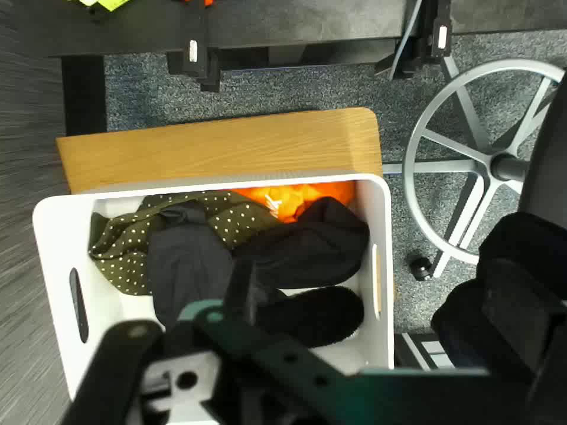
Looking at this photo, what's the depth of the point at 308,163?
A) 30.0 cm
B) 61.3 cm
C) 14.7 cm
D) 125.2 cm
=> B) 61.3 cm
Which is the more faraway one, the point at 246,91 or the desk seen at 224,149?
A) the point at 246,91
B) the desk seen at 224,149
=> A) the point at 246,91
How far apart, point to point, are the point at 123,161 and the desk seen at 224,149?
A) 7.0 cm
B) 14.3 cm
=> B) 14.3 cm
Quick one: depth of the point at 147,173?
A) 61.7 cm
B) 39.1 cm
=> A) 61.7 cm
